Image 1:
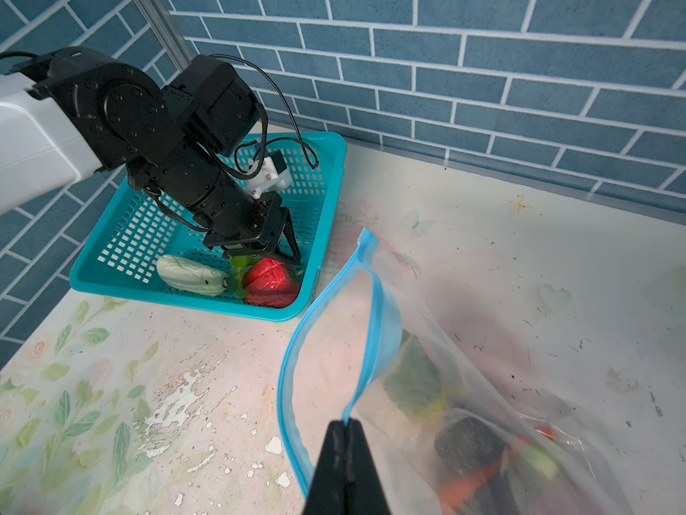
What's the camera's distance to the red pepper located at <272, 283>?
Along the camera's viewing axis, the red pepper located at <272, 283> is 39.5 centimetres out.

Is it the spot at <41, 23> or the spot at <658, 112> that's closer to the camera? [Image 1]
The spot at <41, 23> and the spot at <658, 112> differ in depth, and the closer of them is the spot at <658, 112>.

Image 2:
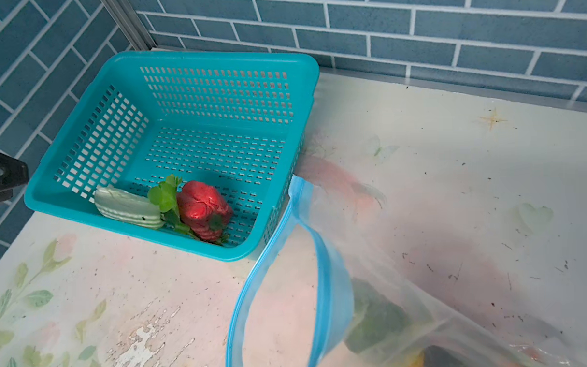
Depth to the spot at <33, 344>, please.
The distance between the lens and the spot at <33, 344> is 43.3 centimetres.

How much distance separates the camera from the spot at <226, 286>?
From where the picture was taken, the spot at <226, 286> is about 41.2 centimetres away.

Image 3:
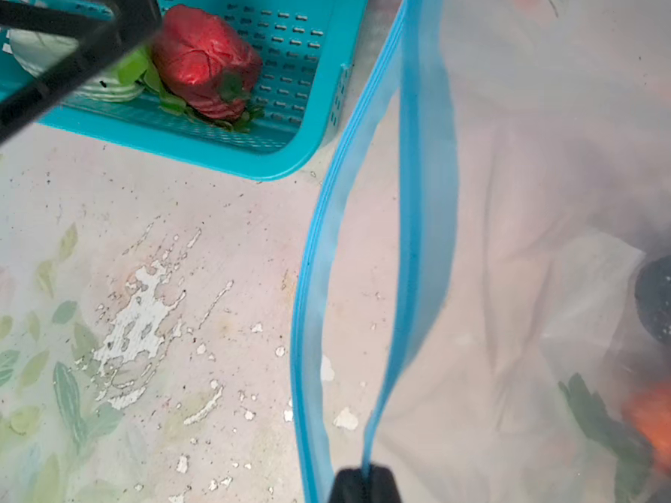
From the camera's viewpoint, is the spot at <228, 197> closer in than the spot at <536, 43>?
No

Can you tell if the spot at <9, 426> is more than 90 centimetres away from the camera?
No

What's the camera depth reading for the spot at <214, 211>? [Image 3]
In camera coordinates, the spot at <214, 211> has a depth of 39.0 centimetres.

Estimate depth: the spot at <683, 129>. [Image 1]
The photo places the spot at <683, 129> at a depth of 33.1 centimetres.

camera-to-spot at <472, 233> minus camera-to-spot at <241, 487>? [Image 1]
Taking the spot at <241, 487> as the reference, the spot at <472, 233> is farther away by 9.8 centimetres.

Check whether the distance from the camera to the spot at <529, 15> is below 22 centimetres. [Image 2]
No

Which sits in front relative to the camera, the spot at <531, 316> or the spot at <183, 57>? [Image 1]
Of the two, the spot at <531, 316> and the spot at <183, 57>, the one nearest the camera is the spot at <531, 316>.

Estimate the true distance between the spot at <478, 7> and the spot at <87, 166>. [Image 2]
Measured point to point, the spot at <478, 7> and the spot at <87, 166> are 56.3 centimetres apart.

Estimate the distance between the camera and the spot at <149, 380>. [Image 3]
Along the camera's viewing axis, the spot at <149, 380> is 40.3 centimetres out.

